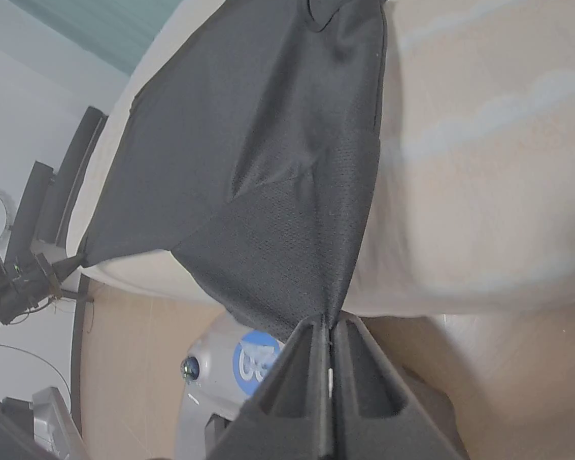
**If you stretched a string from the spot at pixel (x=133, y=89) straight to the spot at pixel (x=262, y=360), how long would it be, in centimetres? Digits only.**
92.5

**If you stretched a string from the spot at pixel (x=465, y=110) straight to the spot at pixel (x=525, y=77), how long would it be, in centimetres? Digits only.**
3.5

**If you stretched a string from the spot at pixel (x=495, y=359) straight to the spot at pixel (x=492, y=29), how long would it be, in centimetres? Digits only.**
48.8

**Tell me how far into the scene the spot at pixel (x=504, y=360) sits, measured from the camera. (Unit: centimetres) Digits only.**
33.8

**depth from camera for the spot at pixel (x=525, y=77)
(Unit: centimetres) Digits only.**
7.7

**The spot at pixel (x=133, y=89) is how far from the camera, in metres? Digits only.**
0.774

